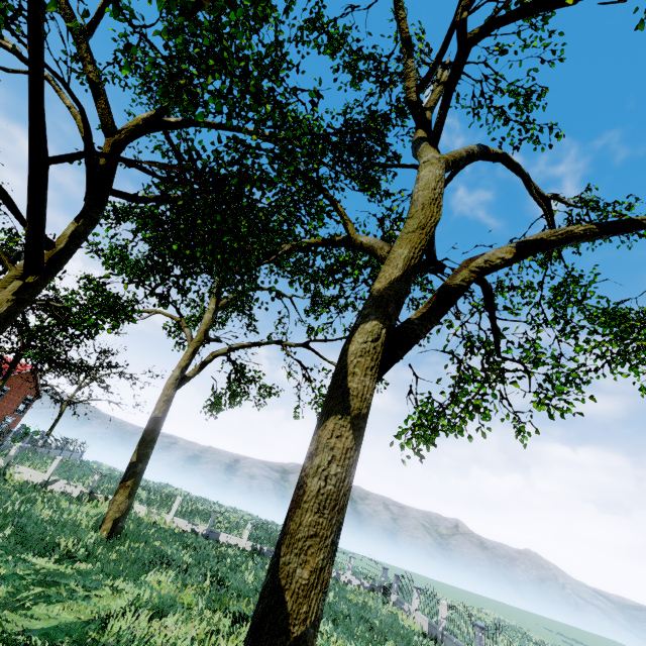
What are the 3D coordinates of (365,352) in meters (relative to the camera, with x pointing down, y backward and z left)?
(0.47, -5.10, -0.68)

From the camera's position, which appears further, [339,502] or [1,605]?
[1,605]

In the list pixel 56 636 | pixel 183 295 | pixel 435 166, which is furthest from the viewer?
pixel 183 295

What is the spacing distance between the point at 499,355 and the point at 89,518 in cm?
2316

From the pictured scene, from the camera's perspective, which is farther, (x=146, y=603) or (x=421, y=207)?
(x=146, y=603)

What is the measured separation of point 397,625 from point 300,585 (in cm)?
2306

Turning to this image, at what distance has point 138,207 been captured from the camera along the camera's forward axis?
34.9 ft

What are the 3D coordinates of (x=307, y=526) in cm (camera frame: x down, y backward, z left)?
(260, -413, 20)

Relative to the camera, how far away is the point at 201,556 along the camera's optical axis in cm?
2003

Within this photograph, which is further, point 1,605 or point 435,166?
point 1,605

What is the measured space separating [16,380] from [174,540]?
1399 inches

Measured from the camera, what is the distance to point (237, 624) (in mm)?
12883

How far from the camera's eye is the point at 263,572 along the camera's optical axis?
20750 millimetres

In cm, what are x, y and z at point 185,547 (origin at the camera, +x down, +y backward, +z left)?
(1453, -2089, 891)

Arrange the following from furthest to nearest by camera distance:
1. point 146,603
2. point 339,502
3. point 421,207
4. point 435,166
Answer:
point 146,603 → point 435,166 → point 421,207 → point 339,502

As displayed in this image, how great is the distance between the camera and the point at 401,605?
24109mm

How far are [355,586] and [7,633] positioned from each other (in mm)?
25887

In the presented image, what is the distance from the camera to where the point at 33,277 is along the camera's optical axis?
827 centimetres

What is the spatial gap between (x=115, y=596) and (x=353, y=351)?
47.7ft

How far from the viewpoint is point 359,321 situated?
17.8 ft

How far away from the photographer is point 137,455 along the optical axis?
768 inches

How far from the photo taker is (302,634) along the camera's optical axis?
377 cm

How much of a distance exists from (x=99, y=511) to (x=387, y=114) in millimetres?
29174
